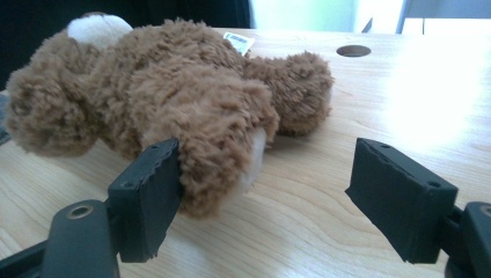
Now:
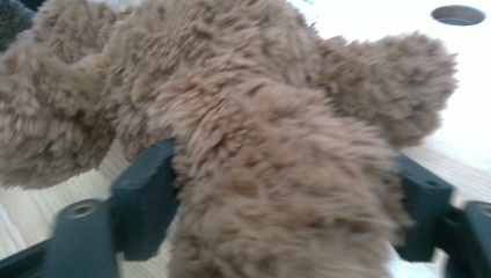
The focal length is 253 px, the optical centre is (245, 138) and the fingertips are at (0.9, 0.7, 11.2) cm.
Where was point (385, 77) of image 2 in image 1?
[283, 76]
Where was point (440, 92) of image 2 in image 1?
[319, 83]
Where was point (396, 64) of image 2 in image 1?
[290, 68]
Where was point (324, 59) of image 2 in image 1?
[246, 68]
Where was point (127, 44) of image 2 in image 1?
[114, 61]
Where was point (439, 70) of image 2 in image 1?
[316, 70]
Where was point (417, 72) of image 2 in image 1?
[302, 71]
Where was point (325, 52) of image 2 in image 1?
[246, 64]
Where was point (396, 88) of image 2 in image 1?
[291, 82]
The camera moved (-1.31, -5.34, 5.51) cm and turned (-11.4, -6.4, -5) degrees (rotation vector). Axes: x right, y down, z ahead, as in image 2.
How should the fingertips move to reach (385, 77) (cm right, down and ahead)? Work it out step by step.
Match in image 1: (283, 76)
Lens distortion: small
With the camera's turn undone = (283, 76) rotated by (11.4, 6.4, 5) degrees = (325, 22)
Parallax in x = 325 - 385 = -60 px
Pixels from centre = 325 - 245 = 80 px
Depth = (focal length * move right - pixels from centre * move ahead) / parallax = (253 * (-1.31) - 80 * 5.51) / (-60) = (-331.43 - 440.8) / (-60) = -772.23 / (-60) = 12.9 cm
Right of the camera = (x - centre x) * depth / focal length = (385 - 245) * 12.9 / 253 = 7.1 cm
Down from the camera = (y - centre y) * depth / focal length = (77 - 138) * 12.9 / 253 = -3.1 cm
Offset = (right, down, depth) - fingertips = (7.1, -3.1, 12.9) - (0.9, 0.7, 11.2) = (6.2, -3.8, 1.7) cm
Is that point where the fingertips would close? no
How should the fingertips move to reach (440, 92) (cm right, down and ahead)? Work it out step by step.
Match in image 1: (319, 83)
Lens distortion: small
With the camera's turn undone = (319, 83) rotated by (11.4, 6.4, 5) degrees = (364, 32)
Parallax in x = 364 - 440 = -76 px
Pixels from centre = 364 - 245 = 119 px
Depth = (focal length * move right - pixels from centre * move ahead) / parallax = (253 * (-1.31) - 119 * 5.51) / (-76) = (-331.43 - 655.69) / (-76) = -987.12 / (-76) = 13.0 cm
Right of the camera ~ 10.2 cm
Down from the camera ~ -2.4 cm
Offset = (right, down, depth) - fingertips = (10.2, -2.4, 13.0) - (0.9, 0.7, 11.2) = (9.3, -3.1, 1.8) cm
Is that point where the fingertips would close? no
